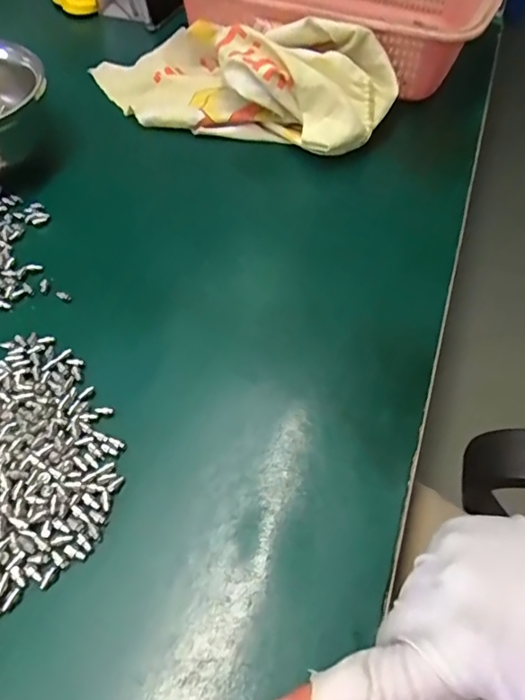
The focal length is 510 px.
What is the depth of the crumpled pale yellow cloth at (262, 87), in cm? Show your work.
Edges: (89, 68), (385, 115)
Actual size ≈ 25.1 cm
Apparent size = √((385 - 89)² + (115 - 68)²) = 300 px
Depth = focal length · actual size / apparent size = 510 · 25.1 / 300 = 42.7 cm
